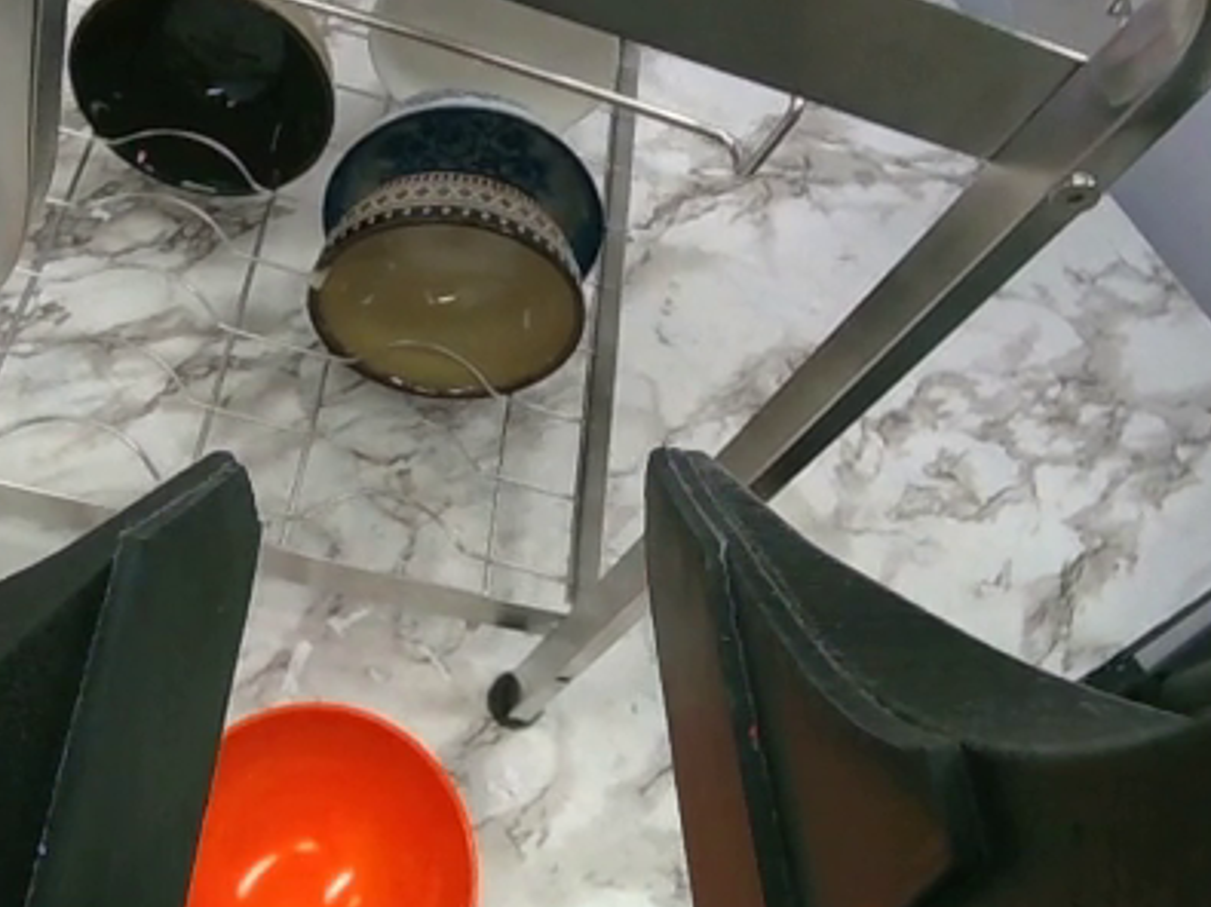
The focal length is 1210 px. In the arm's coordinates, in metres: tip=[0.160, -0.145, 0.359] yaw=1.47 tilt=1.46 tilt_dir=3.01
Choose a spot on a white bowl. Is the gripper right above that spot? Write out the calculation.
White bowl: pixel (485, 32)
Spot straight below the gripper: (198, 892)
Gap right in the image ≈ 0.070 m
Gap up in the image ≈ 0.334 m
Image right, in the arm's axes = (cos(yaw), sin(yaw)) = (cos(1.47), sin(1.47)) = (0.101, 0.995)
Image up, in the arm's axes = (-sin(yaw), cos(yaw)) = (-0.995, 0.101)
Move = gap right × image right + gap up × image up = 0.070 × (0.101, 0.995) + 0.334 × (-0.995, 0.101) = (-0.325, 0.103) m
Target = tip + move = (0.160, -0.145) + (-0.325, 0.103) = (-0.165, -0.042) m
Length of the move = √((-0.325)² + 0.103²) = 0.341 m
Lined up (within 0.02 m)? 0.341 ≥ 0.02, so no
